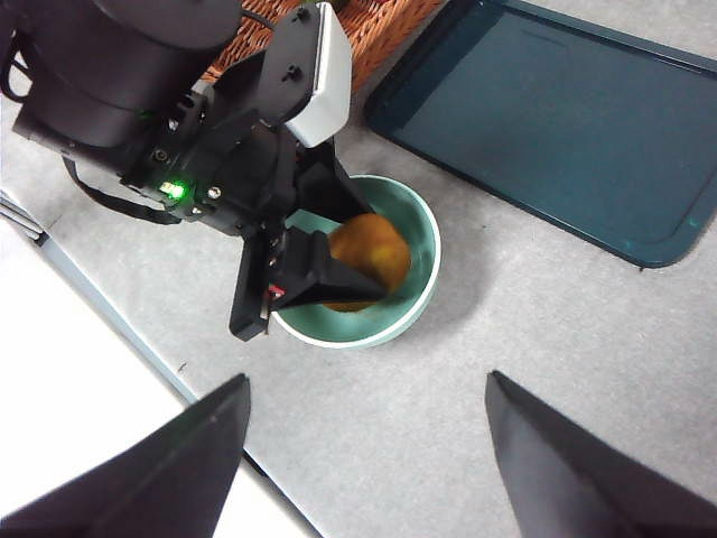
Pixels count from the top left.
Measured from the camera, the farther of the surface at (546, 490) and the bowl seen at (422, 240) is the bowl seen at (422, 240).
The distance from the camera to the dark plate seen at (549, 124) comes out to 38 centimetres.
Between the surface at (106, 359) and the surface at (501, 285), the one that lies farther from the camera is the surface at (106, 359).
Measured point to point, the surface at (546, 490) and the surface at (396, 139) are 35 centimetres apart.
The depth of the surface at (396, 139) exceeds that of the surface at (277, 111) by 20 centimetres.
